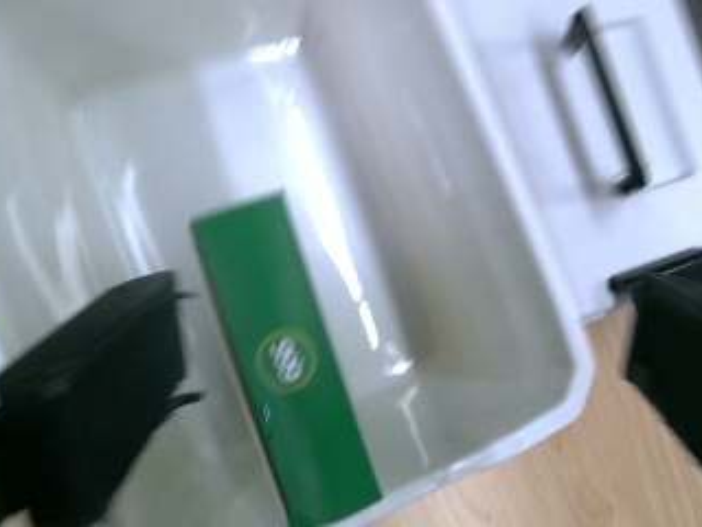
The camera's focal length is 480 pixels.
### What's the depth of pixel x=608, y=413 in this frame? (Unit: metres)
approx. 0.298 m

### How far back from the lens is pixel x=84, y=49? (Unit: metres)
approx. 0.251 m

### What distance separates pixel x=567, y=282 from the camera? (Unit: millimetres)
approx. 273 mm

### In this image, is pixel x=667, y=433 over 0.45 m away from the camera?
no

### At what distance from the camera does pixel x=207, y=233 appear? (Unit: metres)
approx. 0.117 m

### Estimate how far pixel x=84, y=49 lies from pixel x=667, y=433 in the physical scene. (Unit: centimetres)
approx. 41.4 cm

